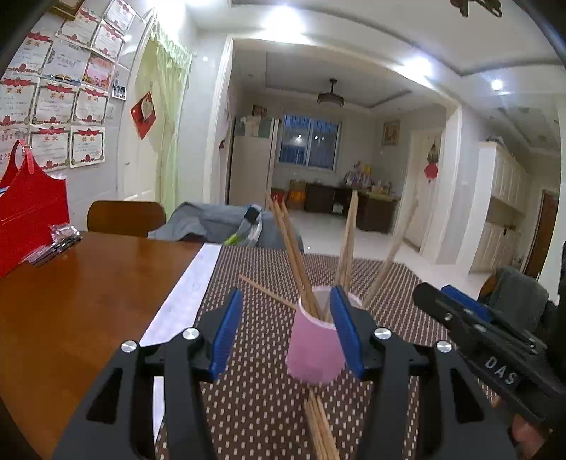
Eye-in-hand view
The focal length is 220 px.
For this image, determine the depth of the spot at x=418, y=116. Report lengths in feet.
9.7 ft

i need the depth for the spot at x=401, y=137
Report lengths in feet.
11.6 ft

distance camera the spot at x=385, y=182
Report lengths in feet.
13.6 ft

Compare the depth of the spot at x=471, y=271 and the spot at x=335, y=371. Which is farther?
the spot at x=471, y=271

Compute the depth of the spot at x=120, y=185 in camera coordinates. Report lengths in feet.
3.6 ft

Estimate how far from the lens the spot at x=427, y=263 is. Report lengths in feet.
8.7 ft

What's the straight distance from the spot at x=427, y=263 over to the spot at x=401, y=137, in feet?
8.3 ft

